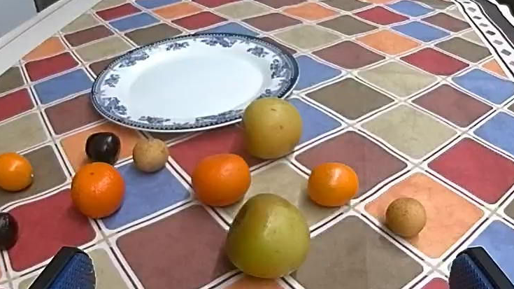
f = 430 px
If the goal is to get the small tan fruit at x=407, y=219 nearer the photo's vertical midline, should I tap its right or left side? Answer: right
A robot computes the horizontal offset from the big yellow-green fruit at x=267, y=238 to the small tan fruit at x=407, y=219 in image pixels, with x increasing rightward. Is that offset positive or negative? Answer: positive
